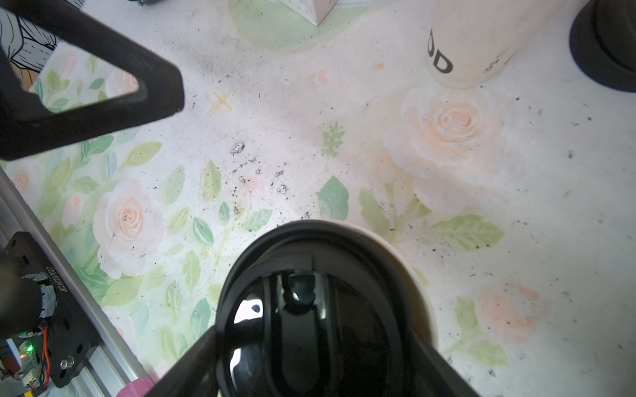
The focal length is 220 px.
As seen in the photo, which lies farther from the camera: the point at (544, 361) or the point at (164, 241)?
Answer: Of the point at (544, 361) and the point at (164, 241), the more remote from the camera is the point at (164, 241).
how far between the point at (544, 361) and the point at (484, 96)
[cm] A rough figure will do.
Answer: A string stretched from the point at (544, 361) to the point at (484, 96) would measure 20 centimeters.
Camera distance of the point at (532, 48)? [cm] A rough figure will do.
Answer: Looking through the camera, the point at (532, 48) is about 19 centimeters away.
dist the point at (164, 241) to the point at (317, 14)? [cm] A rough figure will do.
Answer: Between the point at (164, 241) and the point at (317, 14), the distance is 28 centimeters.
